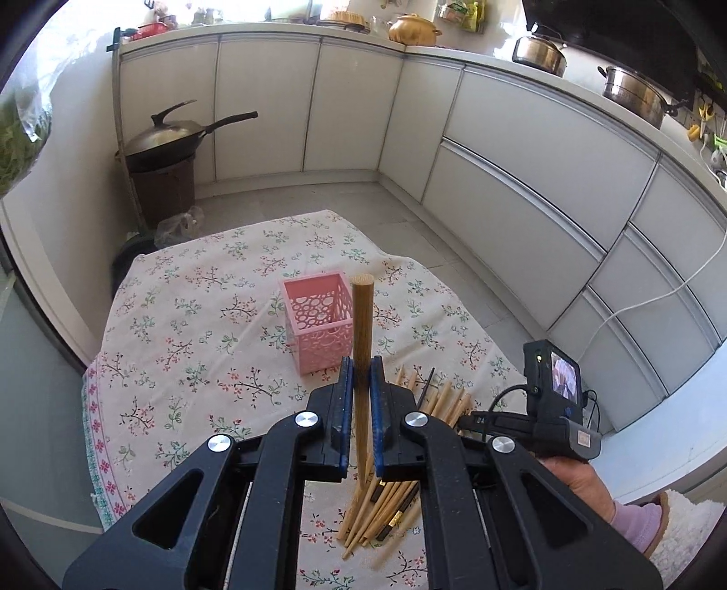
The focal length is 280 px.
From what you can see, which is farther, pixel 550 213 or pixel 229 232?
pixel 550 213

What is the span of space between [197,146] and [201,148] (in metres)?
0.234

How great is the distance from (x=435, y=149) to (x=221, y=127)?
2.852 ft

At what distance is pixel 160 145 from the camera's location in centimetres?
56.7

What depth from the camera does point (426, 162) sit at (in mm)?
1056

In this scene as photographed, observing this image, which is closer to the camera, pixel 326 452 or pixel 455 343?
pixel 326 452

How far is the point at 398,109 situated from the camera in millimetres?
1098

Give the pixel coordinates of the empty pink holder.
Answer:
(318, 325)

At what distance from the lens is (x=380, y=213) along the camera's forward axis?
1224 mm

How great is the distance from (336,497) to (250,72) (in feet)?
4.105

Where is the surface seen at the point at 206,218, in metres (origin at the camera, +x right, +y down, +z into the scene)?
(-0.639, -0.319, 0.979)

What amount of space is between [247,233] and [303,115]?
2.707 feet

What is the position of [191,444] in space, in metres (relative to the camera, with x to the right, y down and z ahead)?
(-0.195, 0.168, 0.242)

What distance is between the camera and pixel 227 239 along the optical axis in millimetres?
477

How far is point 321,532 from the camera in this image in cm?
20.9

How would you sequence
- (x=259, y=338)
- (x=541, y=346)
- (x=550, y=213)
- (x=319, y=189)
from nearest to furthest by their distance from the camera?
(x=541, y=346)
(x=259, y=338)
(x=550, y=213)
(x=319, y=189)

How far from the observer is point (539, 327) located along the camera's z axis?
0.797 m

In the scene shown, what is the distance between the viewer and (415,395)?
0.348 meters
